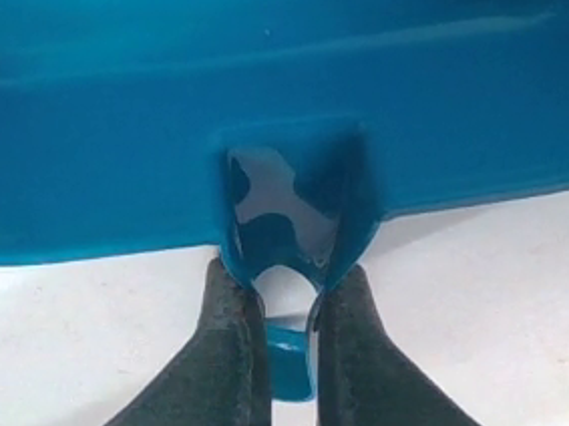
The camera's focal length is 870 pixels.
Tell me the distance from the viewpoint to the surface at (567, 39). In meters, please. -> Its depth is about 0.115 m.
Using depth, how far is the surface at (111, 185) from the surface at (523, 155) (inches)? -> Somewhere around 2.1 in.
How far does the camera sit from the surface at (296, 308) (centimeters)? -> Depth: 12.6 cm.
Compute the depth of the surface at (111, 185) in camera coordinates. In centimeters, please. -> It's 11.1 cm away.
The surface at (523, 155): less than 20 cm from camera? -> Yes
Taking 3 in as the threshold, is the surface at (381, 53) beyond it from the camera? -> Yes
